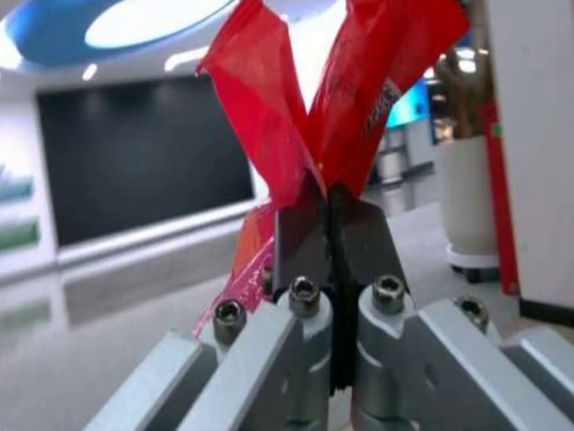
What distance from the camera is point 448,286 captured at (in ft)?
4.868

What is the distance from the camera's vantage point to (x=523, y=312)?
120.9 cm

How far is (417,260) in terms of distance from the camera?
1.838 meters

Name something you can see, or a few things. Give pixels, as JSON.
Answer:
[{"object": "red wrapper", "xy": [349, 82]}]

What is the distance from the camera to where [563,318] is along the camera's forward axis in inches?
42.58
